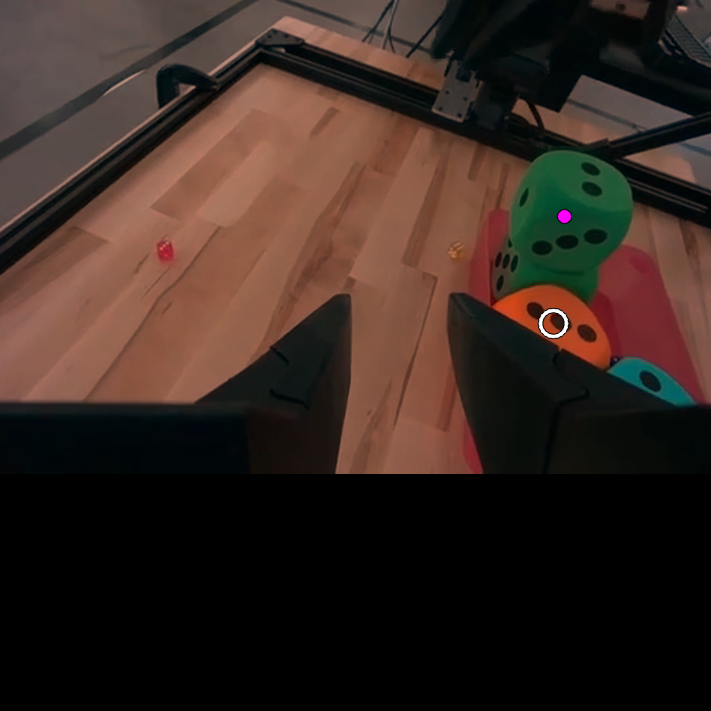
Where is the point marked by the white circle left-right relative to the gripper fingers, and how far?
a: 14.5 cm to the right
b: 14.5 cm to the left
a: 14.5 cm to the right
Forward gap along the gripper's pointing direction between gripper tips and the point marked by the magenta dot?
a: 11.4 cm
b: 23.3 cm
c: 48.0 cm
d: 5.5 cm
b: 23.3 cm
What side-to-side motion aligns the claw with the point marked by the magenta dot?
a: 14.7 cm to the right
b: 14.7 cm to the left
a: 14.7 cm to the right
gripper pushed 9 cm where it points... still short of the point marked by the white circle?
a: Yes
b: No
a: Yes
